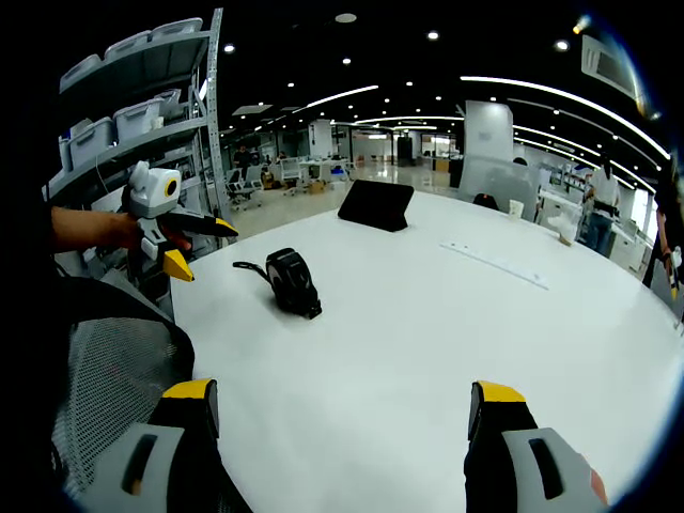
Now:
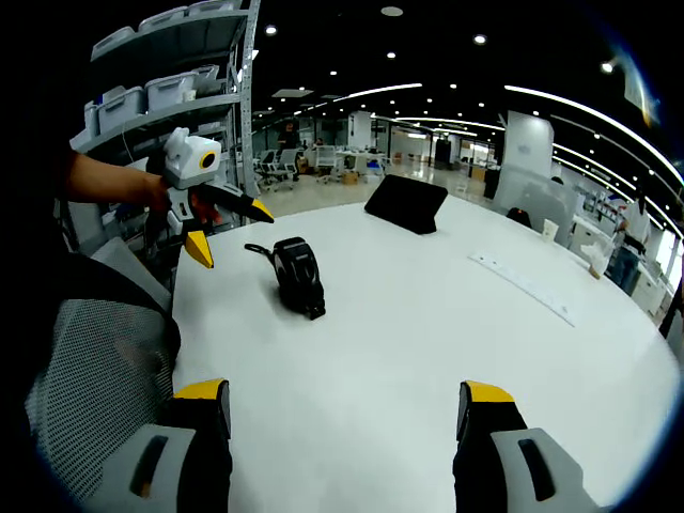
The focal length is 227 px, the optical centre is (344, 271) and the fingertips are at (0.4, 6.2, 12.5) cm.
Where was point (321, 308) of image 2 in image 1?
[317, 307]
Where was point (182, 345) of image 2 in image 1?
[196, 358]
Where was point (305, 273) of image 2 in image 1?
[300, 278]
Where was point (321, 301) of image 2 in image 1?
[317, 302]
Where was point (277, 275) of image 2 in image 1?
[271, 285]
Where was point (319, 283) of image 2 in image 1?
[312, 286]
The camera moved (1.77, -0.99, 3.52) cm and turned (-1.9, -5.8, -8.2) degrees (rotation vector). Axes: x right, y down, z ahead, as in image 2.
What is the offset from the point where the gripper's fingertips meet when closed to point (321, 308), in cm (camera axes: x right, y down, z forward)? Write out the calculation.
In image 1: (317, 307)
Lens distortion: small
With the camera's turn undone = (317, 307) rotated by (1.9, 5.8, 8.2) degrees = (336, 297)
Disparity in x = 336 - 321 = 15 px
Pixels from centre = 336 - 344 = -8 px
Depth = (focal length * move right - pixels from centre * move ahead) / disparity = (227 * 1.77 - (-8) * 3.52) / 15 = (401.79 - (-28.16)) / 15 = 429.95 / 15 = 28.7 cm
Right of the camera = (x - centre x) * depth / focal length = (321 - 344) * 28.7 / 227 = -2.9 cm
Down from the camera = (y - centre y) * depth / focal length = (308 - 271) * 28.7 / 227 = 4.7 cm
Offset = (right, down, depth) - fingertips = (-2.9, 4.7, 28.7) - (0.4, 6.2, 12.5) = (-3.3, -1.5, 16.2) cm
Between the fingers? no
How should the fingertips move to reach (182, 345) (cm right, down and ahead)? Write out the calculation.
In image 1: (196, 358)
Lens distortion: too large to triangulate
Depth: about 22.8 cm
Right of the camera: about -21.0 cm
Down from the camera: about 9.6 cm
Offset = (right, down, depth) - fingertips = (-21.0, 9.6, 22.8) - (0.4, 6.2, 12.5) = (-21.4, 3.4, 10.3) cm
Between the fingers? no
